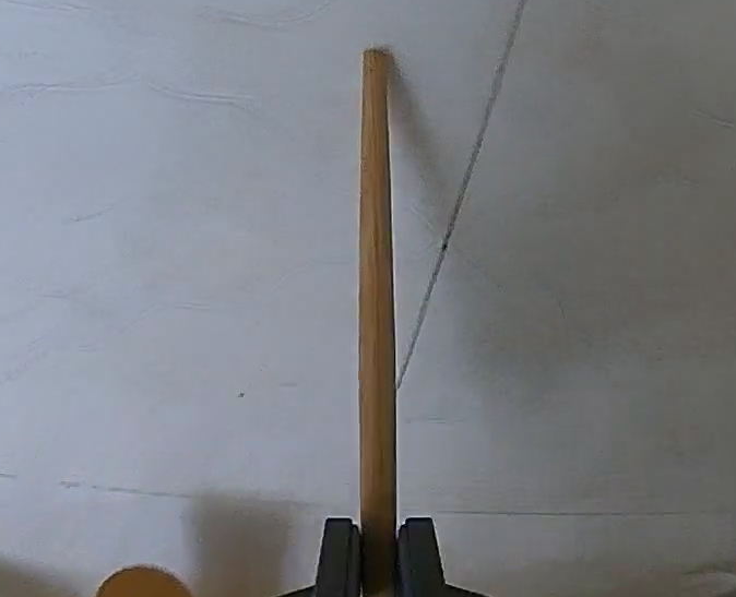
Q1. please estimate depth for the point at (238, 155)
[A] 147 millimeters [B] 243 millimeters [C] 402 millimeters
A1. [A] 147 millimeters

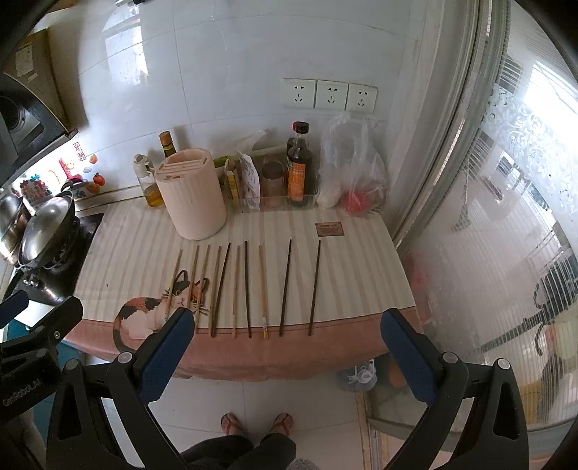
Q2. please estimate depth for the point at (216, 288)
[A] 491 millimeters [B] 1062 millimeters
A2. [A] 491 millimeters

